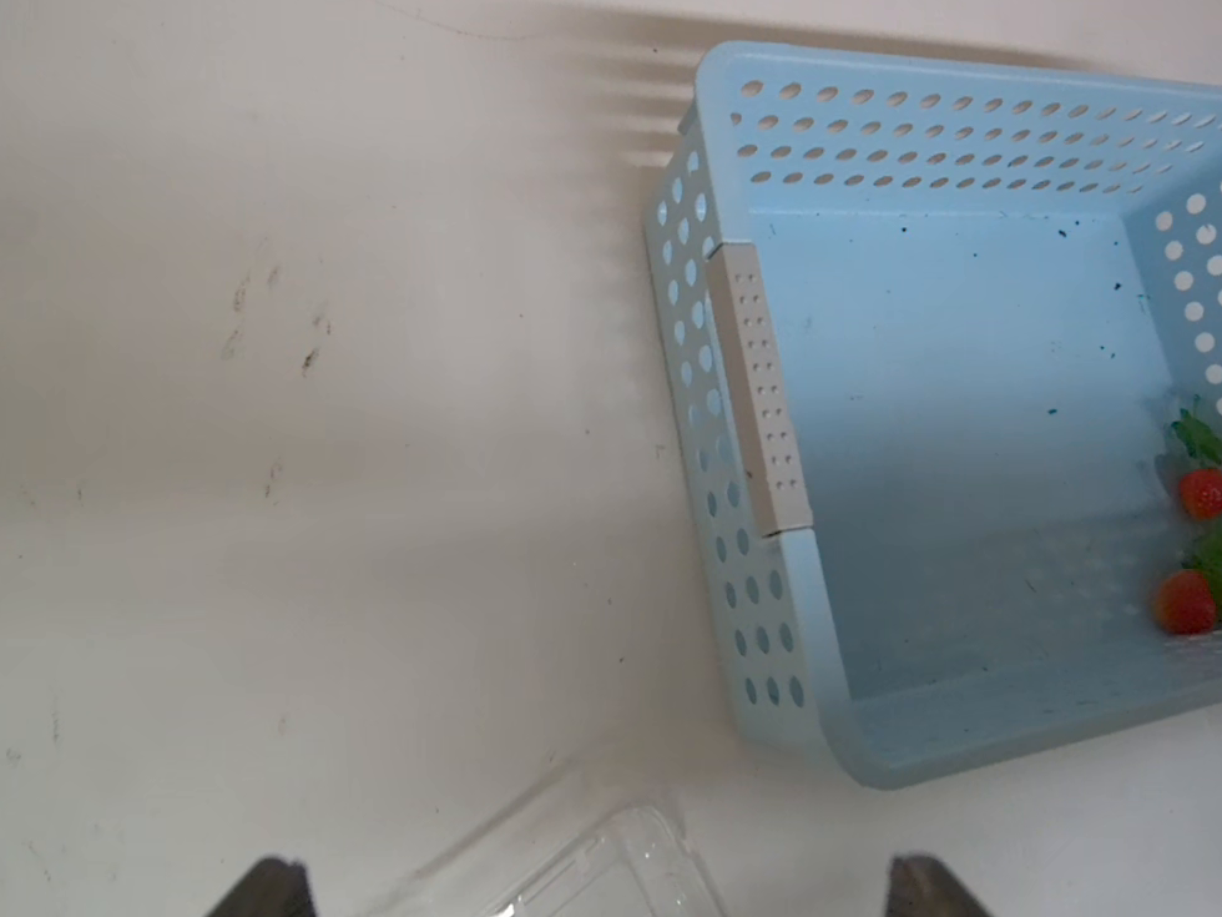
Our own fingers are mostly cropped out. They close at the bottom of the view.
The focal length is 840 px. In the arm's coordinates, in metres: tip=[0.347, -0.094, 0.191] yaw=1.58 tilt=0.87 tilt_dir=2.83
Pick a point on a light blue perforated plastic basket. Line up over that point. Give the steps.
Light blue perforated plastic basket: at (962, 80)
Spot straight below the gripper: (403, 804)
Gap right in the image ~ 0.172 m
Gap up in the image ~ 0.226 m
Image right, in the arm's axes = (cos(yaw), sin(yaw)) = (cos(1.58), sin(1.58)) = (-0.009, 1.000)
Image up, in the arm's axes = (-sin(yaw), cos(yaw)) = (-1.000, -0.009)
Move = gap right * image right + gap up * image up = 0.172 * (-0.009, 1.000) + 0.226 * (-1.000, -0.009) = (-0.228, 0.170) m
Target = tip + move = (0.347, -0.094) + (-0.228, 0.170) = (0.119, 0.076) m
Distance to move = sqrt((-0.228)**2 + 0.170**2) = 0.284 m
Already lined up (within 0.02 m)? 0.284 >= 0.02, so no
